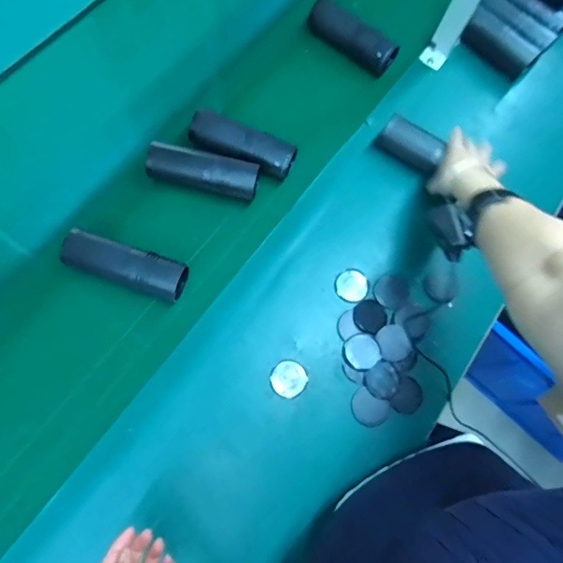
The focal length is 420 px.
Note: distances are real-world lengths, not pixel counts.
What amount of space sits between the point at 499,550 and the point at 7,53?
1.091 m

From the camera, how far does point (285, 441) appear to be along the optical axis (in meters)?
0.576

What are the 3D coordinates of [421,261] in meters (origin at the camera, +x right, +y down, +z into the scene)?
(0.218, -0.031, 0.656)

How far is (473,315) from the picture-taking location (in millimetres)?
622

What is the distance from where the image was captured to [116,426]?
539 mm

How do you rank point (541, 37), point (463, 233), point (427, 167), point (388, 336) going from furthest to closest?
point (541, 37) > point (427, 167) > point (388, 336) > point (463, 233)

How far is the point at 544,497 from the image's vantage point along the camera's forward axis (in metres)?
0.222

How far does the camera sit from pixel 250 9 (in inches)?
32.63

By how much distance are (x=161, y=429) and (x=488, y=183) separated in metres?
0.527

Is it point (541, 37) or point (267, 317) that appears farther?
point (541, 37)

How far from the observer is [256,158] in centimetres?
64.6

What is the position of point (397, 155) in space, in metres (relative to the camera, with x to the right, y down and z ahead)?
(0.183, -0.199, 0.667)

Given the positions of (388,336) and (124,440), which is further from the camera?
(388,336)

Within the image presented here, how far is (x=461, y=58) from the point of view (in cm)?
78.3

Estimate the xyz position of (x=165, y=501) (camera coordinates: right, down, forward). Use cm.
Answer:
(-14.7, 27.9, 53.7)

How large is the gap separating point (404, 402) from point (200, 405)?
0.280 meters

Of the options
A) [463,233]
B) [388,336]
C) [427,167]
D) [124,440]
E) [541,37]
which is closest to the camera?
[463,233]

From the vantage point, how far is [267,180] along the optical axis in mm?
679

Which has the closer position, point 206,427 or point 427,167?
point 206,427

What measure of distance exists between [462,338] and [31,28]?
1.005m

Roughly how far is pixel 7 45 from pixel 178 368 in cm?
76.7

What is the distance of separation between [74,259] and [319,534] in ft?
1.528

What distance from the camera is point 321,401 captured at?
580mm
